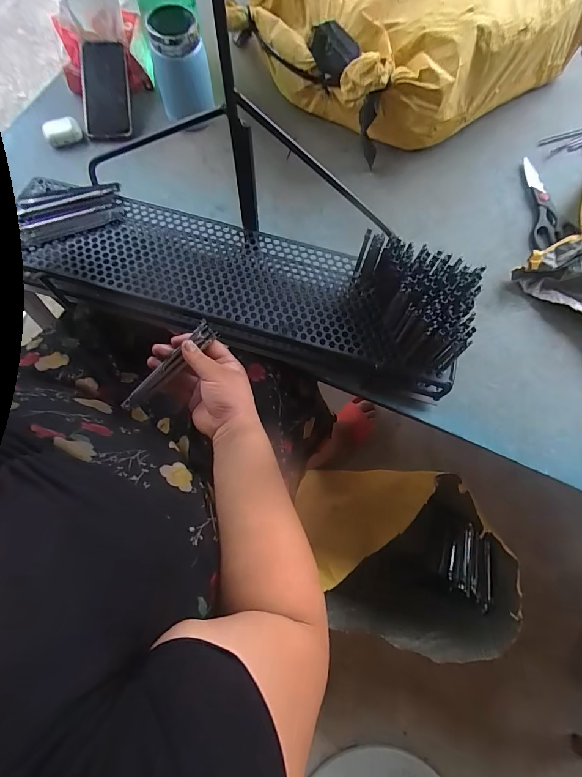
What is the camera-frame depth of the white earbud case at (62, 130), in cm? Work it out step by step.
Opposite edges: (44, 138), (80, 126)
Actual size across the line of sight ≈ 6.3 cm
Apparent size = √((80 - 44)² + (138 - 126)²) = 38 px
Focal length ≈ 360 px
Distance from the camera = focal length × actual size / apparent size = 360 × 6.3 / 38 = 59.7 cm
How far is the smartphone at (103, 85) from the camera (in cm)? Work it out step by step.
Opposite edges: (103, 41), (109, 141)
Actual size across the line of sight ≈ 17.2 cm
Apparent size = √((109 - 103)² + (141 - 41)²) = 100 px
Distance from the camera = focal length × actual size / apparent size = 360 × 17.2 / 100 = 61.9 cm
